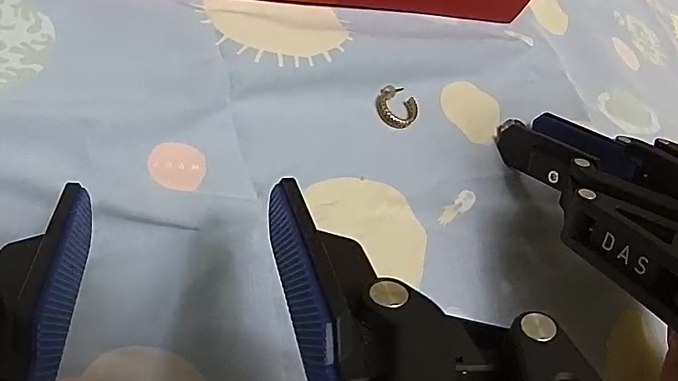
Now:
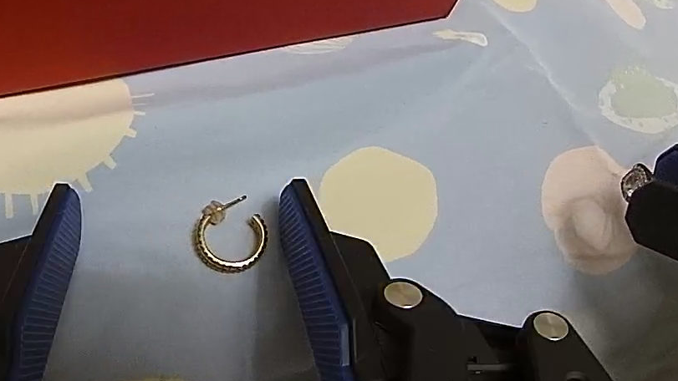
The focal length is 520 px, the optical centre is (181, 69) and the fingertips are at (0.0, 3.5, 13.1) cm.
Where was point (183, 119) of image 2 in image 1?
[369, 39]
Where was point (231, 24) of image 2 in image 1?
out of view
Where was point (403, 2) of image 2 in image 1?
[485, 6]
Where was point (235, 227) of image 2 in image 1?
[399, 103]
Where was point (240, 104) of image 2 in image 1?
[398, 39]
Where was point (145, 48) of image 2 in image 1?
out of view
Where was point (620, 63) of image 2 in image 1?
[616, 85]
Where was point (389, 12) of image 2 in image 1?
[476, 10]
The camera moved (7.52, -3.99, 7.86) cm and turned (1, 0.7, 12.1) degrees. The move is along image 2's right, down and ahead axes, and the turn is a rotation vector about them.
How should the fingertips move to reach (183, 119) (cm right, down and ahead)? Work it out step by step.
Match in image 1: (369, 39)
Lens distortion: too large to triangulate
Depth ≈ 14.1 cm
Right of the camera = (x − centre x) × depth ÷ focal length = (183 − 181) × 14.1 ÷ 520 = 0.1 cm
Down from the camera = (y − centre y) × depth ÷ focal length = (119 − 69) × 14.1 ÷ 520 = 1.4 cm
From the fingertips = (right, down, depth) − fingertips = (0.1, 1.4, 14.1) − (0.0, 3.5, 13.1) = (0.1, -2.1, 1.0) cm
Between the fingers? no
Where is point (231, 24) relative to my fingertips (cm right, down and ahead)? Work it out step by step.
Match in image 1: out of view, so can't triangulate
Depth ≈ 14.3 cm
Right of the camera = (x − centre x) × depth ÷ focal length = (231 − 181) × 14.3 ÷ 520 = 1.4 cm
Down from the camera = (y − centre y) × depth ÷ focal length = (24 − 69) × 14.3 ÷ 520 = -1.2 cm
From the fingertips = (right, down, depth) − fingertips = (1.4, -1.2, 14.3) − (0.0, 3.5, 13.1) = (1.4, -4.7, 1.2) cm
Between the fingers? no
